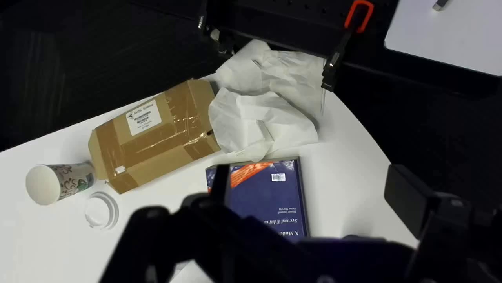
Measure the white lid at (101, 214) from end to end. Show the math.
Physical size ≈ 8.6 cm
Edges: (101, 192), (101, 228)
Apparent size = 228 - 192 = 36 px
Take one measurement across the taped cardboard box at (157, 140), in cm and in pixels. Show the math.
Physical size ≈ 15.6 cm
Edges: (142, 104), (171, 171)
Apparent size = √((171 - 142)² + (171 - 104)²) = 73 px
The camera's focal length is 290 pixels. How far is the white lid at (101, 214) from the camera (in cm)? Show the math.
Distance from the camera = focal length · physical size / apparent size = 290 · 8.6 / 36 = 69.3 cm
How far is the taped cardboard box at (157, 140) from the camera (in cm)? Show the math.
Distance from the camera = focal length · physical size / apparent size = 290 · 15.6 / 73 = 62.0 cm
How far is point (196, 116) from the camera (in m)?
0.563
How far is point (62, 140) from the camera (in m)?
0.707
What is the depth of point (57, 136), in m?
0.711
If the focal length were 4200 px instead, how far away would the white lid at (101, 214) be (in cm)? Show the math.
Distance from the camera = focal length · physical size / apparent size = 4200 · 8.6 / 36 = 1003.3 cm
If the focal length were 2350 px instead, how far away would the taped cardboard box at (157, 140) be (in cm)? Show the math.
Distance from the camera = focal length · physical size / apparent size = 2350 · 15.6 / 73 = 502.2 cm
